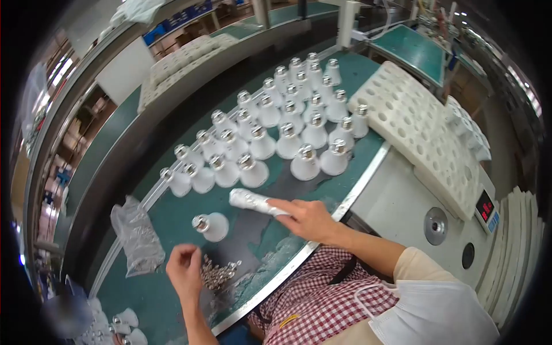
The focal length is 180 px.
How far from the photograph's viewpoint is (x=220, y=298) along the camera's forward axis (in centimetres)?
30.3

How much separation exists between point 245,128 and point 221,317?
0.448m

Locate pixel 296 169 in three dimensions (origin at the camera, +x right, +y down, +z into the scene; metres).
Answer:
(0.036, -0.016, 0.392)

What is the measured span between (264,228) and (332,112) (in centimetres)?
34.1

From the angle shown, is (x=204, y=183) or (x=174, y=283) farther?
(x=204, y=183)

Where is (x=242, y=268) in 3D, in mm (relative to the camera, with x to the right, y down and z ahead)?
(-79, 192, 327)

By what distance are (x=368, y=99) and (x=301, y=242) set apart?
0.403 metres

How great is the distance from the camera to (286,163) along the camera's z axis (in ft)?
1.346

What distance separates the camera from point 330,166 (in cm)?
38.1

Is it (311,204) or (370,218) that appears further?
(370,218)

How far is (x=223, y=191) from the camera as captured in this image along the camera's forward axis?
1.301 ft

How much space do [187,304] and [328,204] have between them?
0.341 meters

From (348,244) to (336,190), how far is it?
0.431ft

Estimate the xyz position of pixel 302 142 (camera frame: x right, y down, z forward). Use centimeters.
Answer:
(5.2, -8.1, 41.7)

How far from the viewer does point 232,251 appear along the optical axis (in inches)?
13.55

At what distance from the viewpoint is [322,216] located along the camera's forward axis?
0.305 meters

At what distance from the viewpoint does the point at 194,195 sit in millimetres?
401

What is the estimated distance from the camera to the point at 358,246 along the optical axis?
277 millimetres

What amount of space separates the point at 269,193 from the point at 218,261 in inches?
7.59

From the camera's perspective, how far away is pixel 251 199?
337 mm
